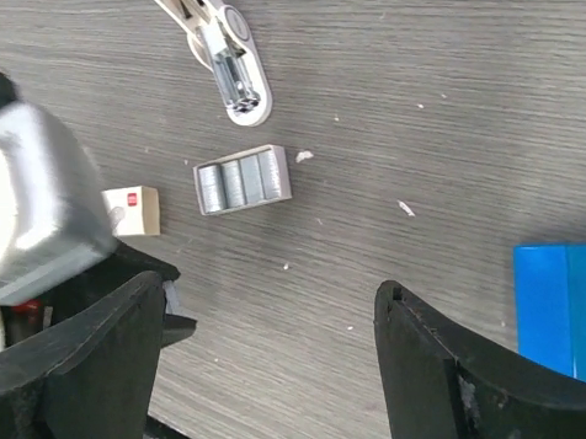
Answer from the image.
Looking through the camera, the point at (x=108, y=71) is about thirty-seven centimetres away.
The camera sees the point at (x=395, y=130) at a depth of twenty-seven centimetres.
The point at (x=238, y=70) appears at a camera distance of thirty centimetres.
